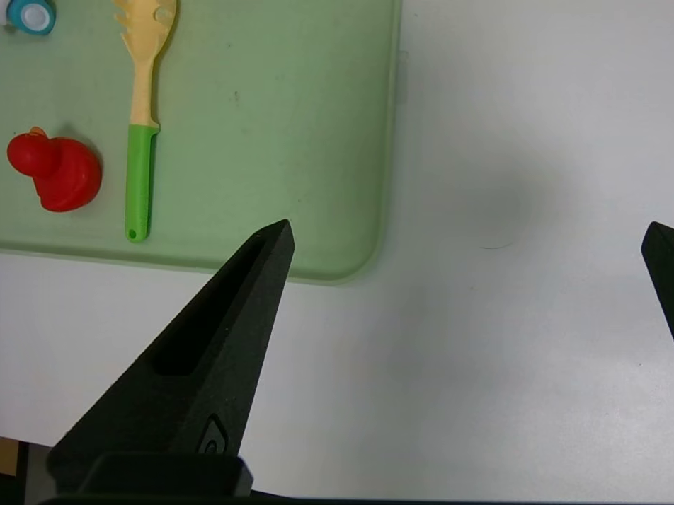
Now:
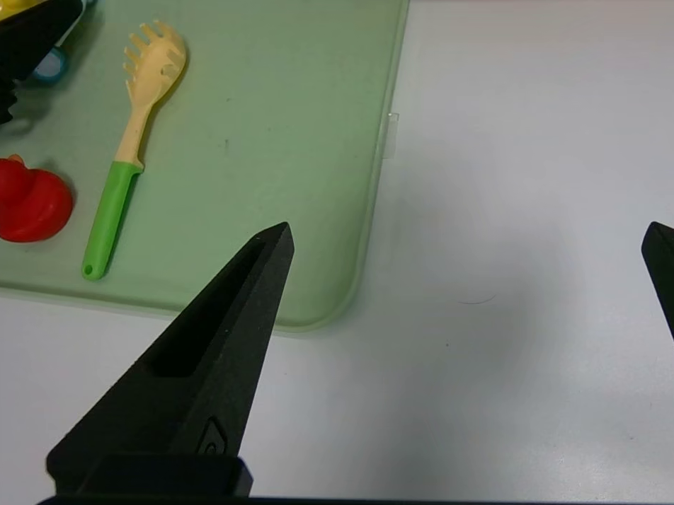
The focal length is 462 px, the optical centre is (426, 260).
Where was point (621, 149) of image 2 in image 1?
[644, 82]
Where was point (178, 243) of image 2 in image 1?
[208, 203]
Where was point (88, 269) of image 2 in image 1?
[132, 233]
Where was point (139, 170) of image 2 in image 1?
[156, 130]
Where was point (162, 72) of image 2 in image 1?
[154, 17]
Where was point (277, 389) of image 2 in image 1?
[321, 334]
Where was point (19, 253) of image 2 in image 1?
[65, 220]
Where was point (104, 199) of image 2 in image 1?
[130, 165]
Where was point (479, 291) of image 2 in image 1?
[498, 239]
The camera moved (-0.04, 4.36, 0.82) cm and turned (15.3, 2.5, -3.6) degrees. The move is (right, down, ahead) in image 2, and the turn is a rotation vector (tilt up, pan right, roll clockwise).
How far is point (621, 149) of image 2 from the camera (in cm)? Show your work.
Match in image 1: (644, 82)
Lens distortion: small
With the camera's turn undone = (644, 82) rotated by (-15.3, -2.5, 3.6) degrees = (614, 227)
Parallax in y = 227 − 149 = 78 px
Pixels from centre = 227 − 260 = -33 px
Depth = (focal length × move down − pixels from centre × move ahead) / parallax = (462 × 4.36 − (-33) × 0.82) / 78 = (2014.32 − (-27.06)) / 78 = 2041.38 / 78 = 26.2 cm
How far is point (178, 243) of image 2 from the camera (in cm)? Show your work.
Match in image 1: (208, 203)
Lens distortion: small
With the camera's turn undone = (208, 203) rotated by (-15.3, -2.5, 3.6) degrees = (183, 313)
Parallax in y = 313 − 243 = 70 px
Pixels from centre = 313 − 260 = 53 px
Depth = (focal length × move down − pixels from centre × move ahead) / parallax = (462 × 4.36 − 53 × 0.82) / 70 = (2014.32 − 43.46) / 70 = 1970.86 / 70 = 28.2 cm
